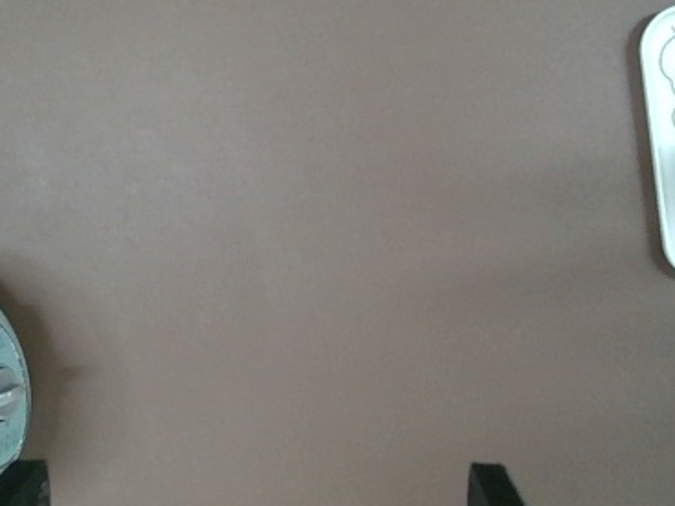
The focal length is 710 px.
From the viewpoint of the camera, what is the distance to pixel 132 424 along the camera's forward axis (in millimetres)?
619

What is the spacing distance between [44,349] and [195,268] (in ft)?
0.502

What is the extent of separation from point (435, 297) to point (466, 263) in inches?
1.54

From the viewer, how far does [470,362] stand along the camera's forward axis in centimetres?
61.0

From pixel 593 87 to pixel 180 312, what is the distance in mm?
392

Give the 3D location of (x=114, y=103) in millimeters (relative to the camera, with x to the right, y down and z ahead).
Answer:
(-189, -127, 589)

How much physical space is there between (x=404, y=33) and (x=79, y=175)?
0.298 metres

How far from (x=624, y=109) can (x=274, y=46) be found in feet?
0.956

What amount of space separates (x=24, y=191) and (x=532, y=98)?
0.436 m

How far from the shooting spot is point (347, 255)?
0.602 m

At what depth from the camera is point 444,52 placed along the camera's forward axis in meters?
0.583

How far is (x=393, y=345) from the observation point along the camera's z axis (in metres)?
0.609

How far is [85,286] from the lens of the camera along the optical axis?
0.607 m

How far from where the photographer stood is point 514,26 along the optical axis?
58.0cm

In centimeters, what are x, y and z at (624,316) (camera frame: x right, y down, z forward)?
(23.9, 5.2, 60.5)

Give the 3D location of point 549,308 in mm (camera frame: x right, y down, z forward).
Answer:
(176, 46, 605)

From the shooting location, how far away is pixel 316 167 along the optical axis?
594 mm

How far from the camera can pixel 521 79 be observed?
0.585m
